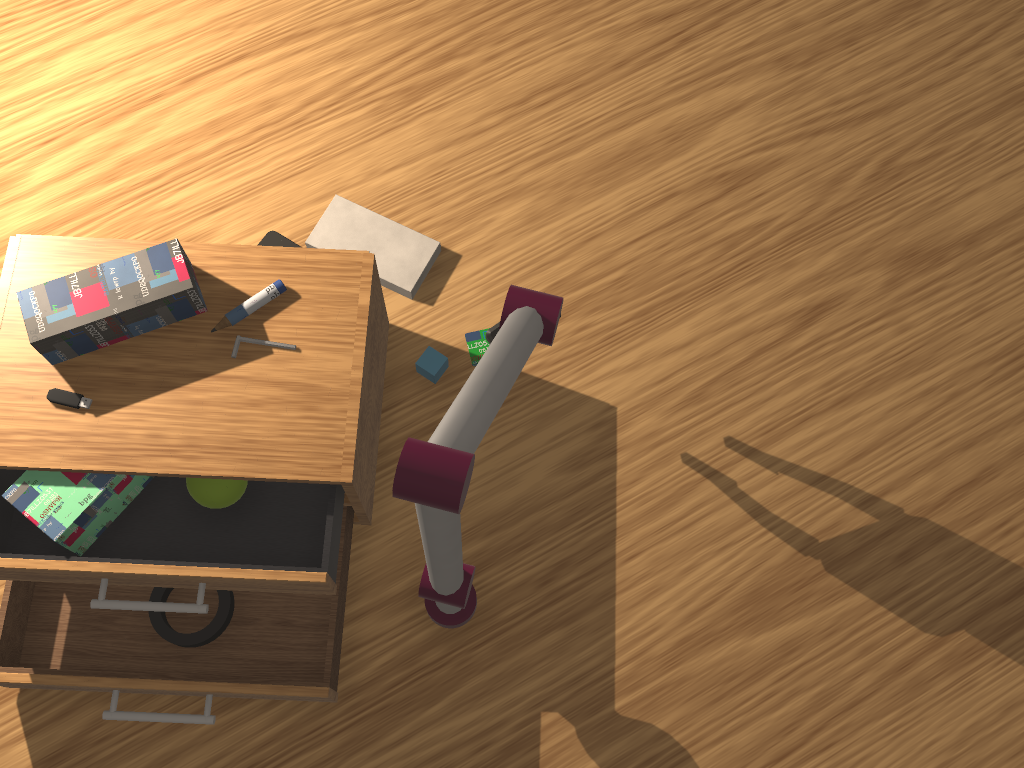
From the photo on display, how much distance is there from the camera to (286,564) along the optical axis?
1335 millimetres

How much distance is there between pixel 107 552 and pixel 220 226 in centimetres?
54.5

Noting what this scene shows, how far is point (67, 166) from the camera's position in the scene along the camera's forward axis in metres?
1.67

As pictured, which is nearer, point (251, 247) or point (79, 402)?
point (79, 402)

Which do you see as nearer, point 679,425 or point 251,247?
point 251,247

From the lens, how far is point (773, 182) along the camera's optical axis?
168.4 cm

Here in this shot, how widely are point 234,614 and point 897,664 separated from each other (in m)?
0.89

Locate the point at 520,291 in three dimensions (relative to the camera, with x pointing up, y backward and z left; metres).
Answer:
(0.096, -1.112, -0.009)

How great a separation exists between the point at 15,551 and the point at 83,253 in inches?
15.11

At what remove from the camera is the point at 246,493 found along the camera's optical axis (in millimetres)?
1365

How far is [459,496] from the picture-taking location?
0.87 meters

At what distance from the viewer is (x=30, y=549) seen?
52.53 inches

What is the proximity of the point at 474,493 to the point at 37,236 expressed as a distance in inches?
26.20

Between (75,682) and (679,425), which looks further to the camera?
(679,425)

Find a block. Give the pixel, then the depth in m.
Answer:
[432, 364], 1.528 m

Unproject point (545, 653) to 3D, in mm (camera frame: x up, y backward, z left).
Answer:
(-359, -1423, -45)

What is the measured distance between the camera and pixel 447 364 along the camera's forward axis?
1.55m

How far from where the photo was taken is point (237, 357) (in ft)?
4.33
